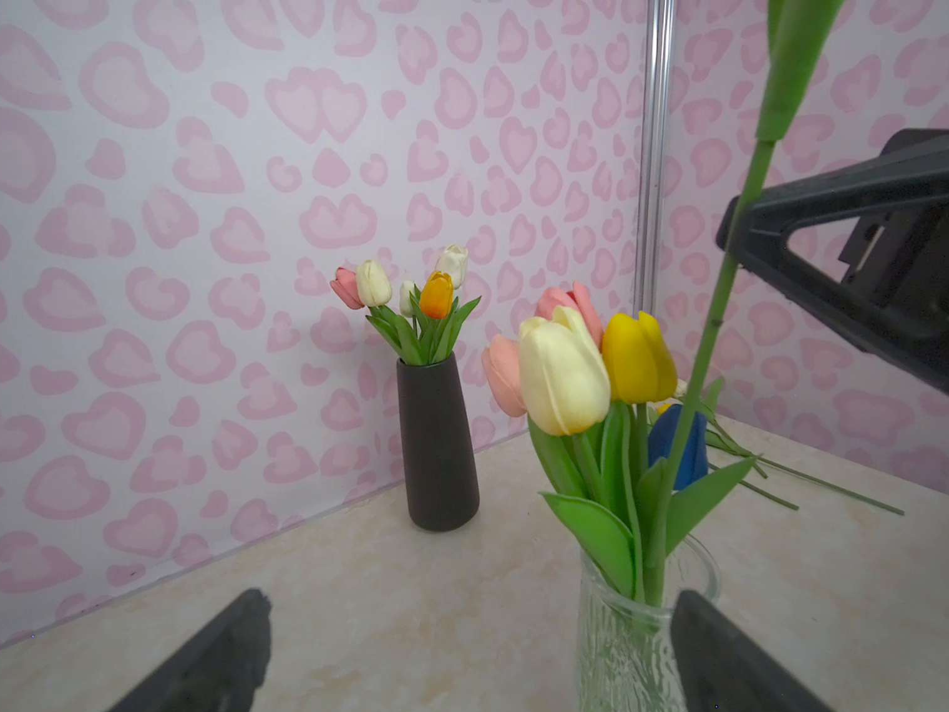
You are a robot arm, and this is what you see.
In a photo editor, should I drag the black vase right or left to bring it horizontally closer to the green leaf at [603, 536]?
right

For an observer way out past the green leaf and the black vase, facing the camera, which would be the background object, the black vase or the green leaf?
the green leaf

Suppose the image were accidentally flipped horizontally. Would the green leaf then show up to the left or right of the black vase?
left

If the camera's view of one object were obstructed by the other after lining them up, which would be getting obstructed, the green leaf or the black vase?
the black vase

